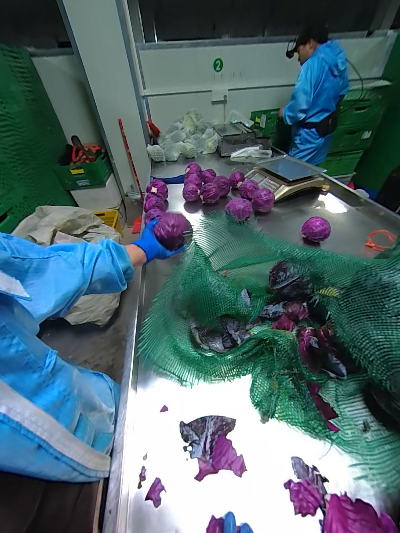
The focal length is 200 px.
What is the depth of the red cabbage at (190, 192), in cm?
107.7
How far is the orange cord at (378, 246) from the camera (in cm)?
72.1
